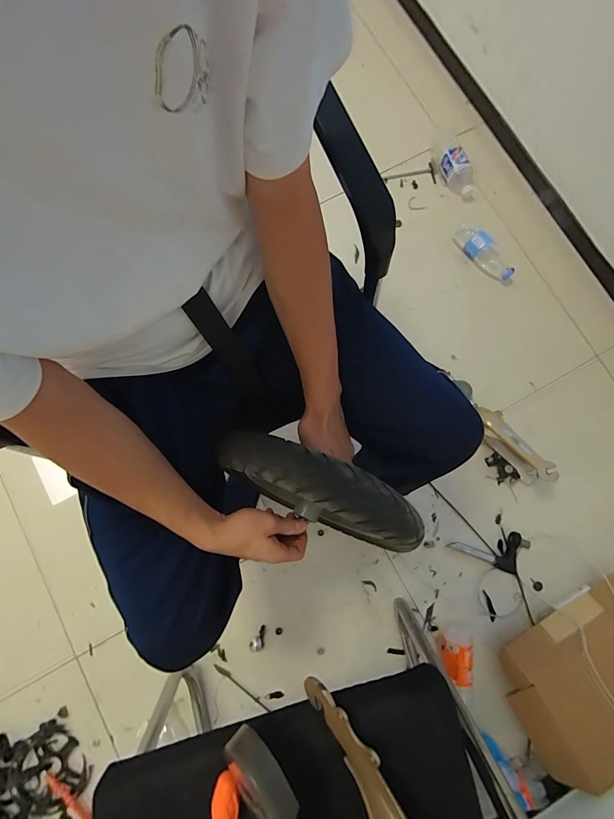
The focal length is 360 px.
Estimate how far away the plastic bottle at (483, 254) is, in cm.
104.8
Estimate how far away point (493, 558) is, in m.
0.91
